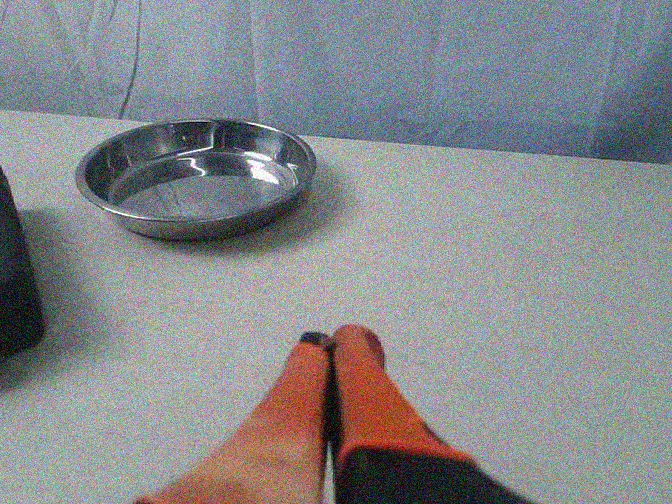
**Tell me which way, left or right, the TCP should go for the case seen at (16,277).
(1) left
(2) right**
1

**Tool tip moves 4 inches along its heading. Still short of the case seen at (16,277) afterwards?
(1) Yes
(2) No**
1

